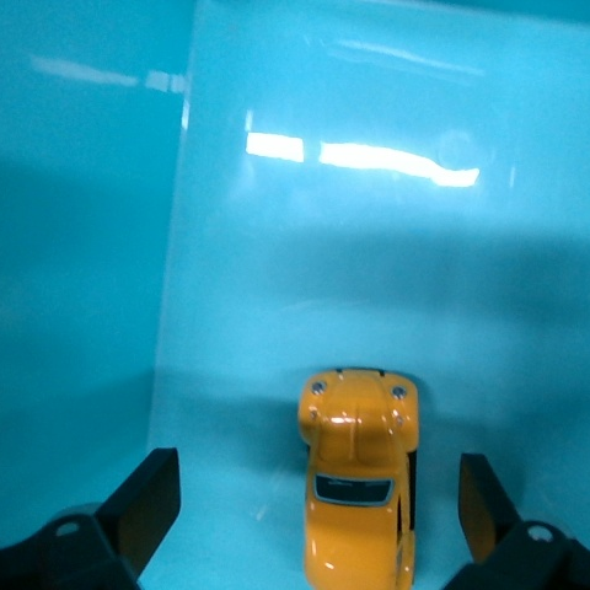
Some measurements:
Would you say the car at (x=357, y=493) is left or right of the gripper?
right
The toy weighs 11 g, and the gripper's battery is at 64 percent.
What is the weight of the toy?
11 g
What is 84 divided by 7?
12
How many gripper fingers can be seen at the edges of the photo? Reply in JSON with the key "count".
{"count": 2}
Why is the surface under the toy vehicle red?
The surface under the toy vehicle isn't red; it is blue.
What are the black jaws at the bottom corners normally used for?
Gripping and picking up objects
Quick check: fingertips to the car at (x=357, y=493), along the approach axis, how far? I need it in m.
0.014
